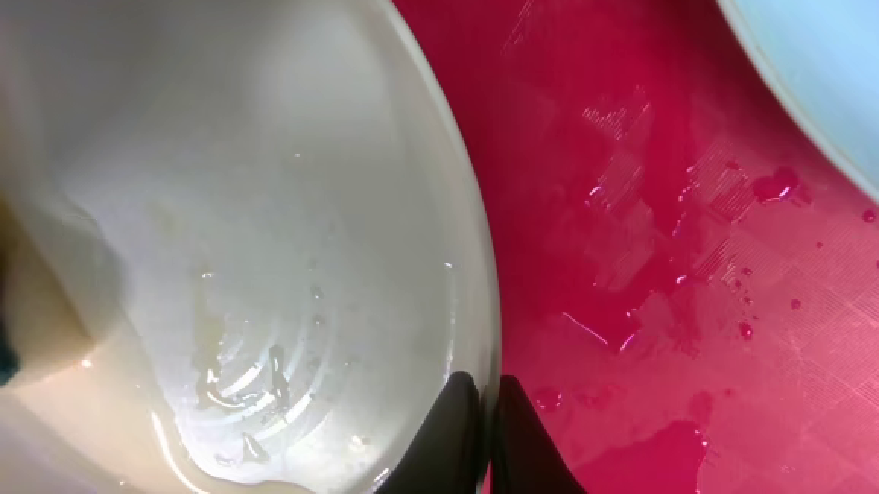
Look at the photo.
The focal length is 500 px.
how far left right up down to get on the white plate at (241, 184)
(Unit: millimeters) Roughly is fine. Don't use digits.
Fifty-two millimetres left, thirty-four millimetres up
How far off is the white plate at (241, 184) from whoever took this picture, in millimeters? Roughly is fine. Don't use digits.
One hundred six millimetres
